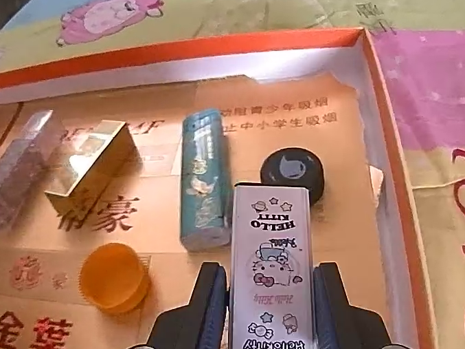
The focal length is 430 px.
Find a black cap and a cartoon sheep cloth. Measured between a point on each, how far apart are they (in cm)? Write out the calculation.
Black cap: pixel (293, 167), depth ≈ 19.4 cm
Cartoon sheep cloth: pixel (99, 18), depth ≈ 38.9 cm
Gap across the image ≈ 24.0 cm
Depth gap = 38.9 − 19.4 = 19.5 cm
Straight-line distance = √(gap across the image² + depth gap²) = √(24.0² + 19.5²) = 30.9 cm
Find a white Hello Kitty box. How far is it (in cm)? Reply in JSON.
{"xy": [270, 329], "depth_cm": 11.2}
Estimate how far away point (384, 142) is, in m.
0.20
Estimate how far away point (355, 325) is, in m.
0.09
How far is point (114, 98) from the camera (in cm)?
27.8
